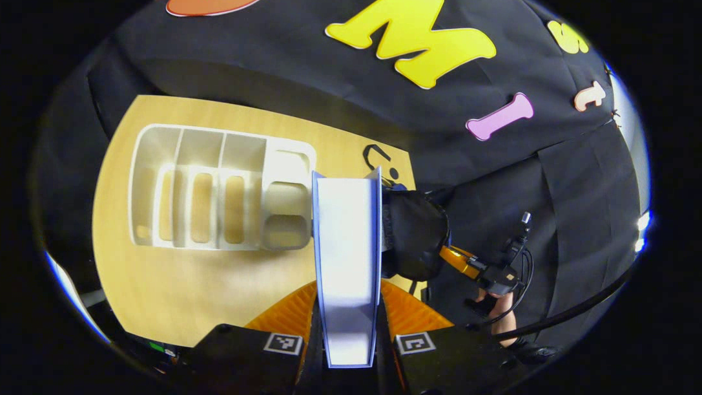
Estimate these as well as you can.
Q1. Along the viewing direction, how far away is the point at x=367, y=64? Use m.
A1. 0.386 m

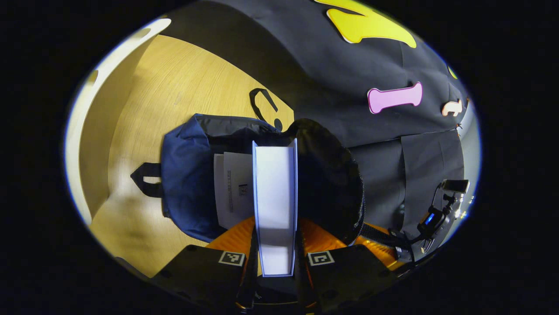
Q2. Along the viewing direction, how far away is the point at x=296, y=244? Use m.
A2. 0.095 m

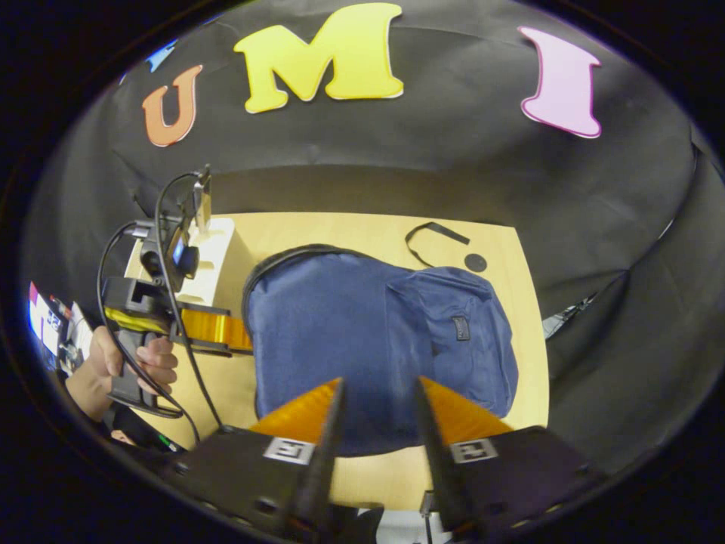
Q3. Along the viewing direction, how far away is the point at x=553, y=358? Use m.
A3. 0.776 m

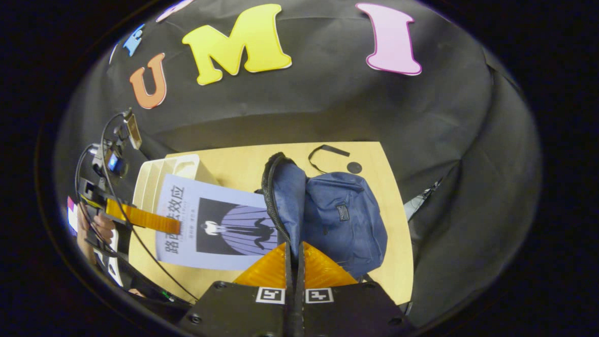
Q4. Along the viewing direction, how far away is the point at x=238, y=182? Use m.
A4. 0.579 m

